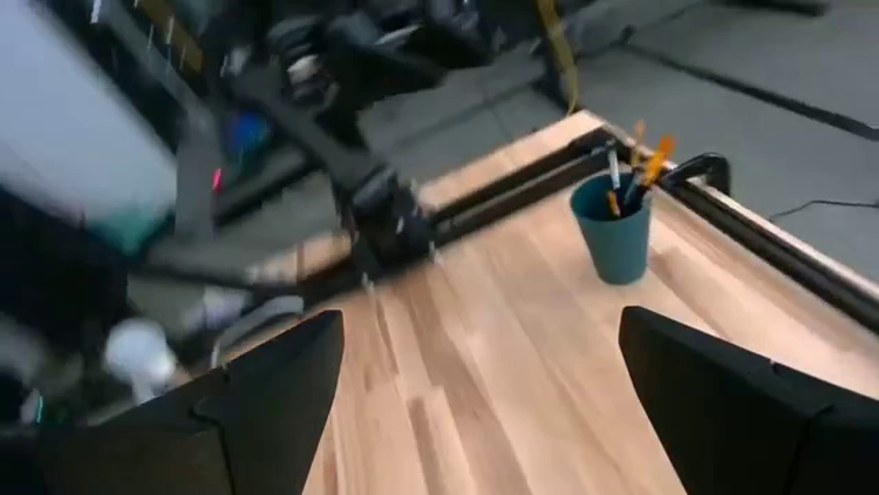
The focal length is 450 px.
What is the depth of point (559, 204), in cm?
64.3
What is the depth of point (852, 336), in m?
0.38
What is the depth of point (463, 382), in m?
0.48
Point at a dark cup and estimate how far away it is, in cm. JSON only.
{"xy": [614, 235], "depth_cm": 44.5}
